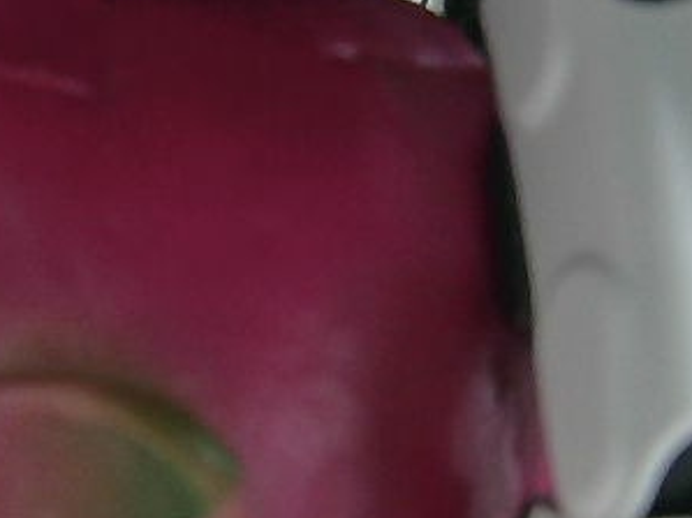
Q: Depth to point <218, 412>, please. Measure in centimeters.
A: about 7.9cm
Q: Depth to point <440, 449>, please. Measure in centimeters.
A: about 8.8cm
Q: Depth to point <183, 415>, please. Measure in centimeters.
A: about 7.9cm
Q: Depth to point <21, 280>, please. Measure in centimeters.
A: about 7.8cm
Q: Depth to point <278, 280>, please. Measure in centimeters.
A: about 8.2cm
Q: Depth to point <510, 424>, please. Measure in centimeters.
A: about 9.3cm
